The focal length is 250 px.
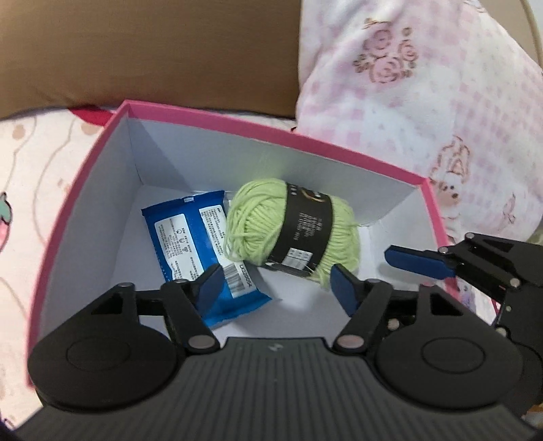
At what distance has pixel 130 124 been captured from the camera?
0.567 feet

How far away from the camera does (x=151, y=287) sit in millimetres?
198

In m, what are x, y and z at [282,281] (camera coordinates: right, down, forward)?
(0.009, 0.070, 0.239)

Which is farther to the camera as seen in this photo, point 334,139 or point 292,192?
point 334,139

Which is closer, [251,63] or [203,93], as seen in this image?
[251,63]

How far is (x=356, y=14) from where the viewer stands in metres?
0.19

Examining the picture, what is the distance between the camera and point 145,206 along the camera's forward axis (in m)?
0.23

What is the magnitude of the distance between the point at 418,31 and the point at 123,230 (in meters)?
0.36

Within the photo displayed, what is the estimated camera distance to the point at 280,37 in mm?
233

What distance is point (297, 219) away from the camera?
0.20 m

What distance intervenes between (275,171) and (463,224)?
1.048 ft

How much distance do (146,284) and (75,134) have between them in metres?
0.22

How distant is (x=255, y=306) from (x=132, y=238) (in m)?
0.13

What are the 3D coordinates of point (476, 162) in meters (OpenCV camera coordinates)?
(0.296, -0.067, 0.275)

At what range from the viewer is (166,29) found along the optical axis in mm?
212

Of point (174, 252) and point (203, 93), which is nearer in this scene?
point (174, 252)

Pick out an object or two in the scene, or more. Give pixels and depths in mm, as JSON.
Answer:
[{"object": "blue packet", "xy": [183, 237], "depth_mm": 213}, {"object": "pink box", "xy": [85, 189], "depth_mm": 128}]

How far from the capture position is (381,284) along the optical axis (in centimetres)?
9.5
